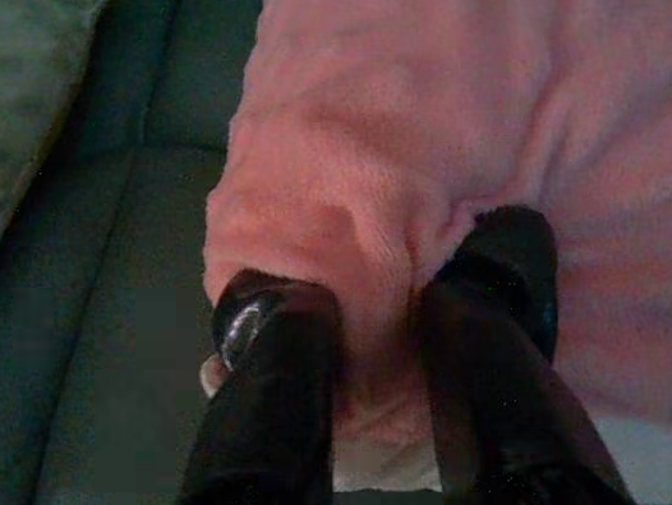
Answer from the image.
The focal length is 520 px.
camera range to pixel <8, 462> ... 14.7 centimeters.
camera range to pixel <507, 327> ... 7.4 centimeters.
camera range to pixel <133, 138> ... 21.7 centimeters.
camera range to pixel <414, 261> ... 9.3 centimeters.
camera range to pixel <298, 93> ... 11.3 centimeters.
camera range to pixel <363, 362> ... 9.0 centimeters.
